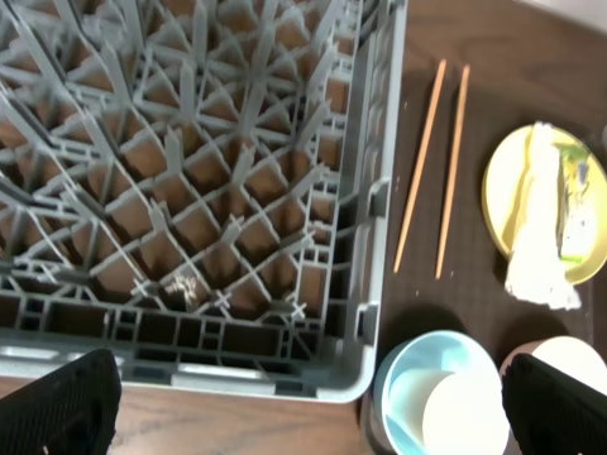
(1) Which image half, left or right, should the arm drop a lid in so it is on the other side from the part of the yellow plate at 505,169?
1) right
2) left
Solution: 2)
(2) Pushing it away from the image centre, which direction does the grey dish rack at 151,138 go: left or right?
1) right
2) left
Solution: 2)
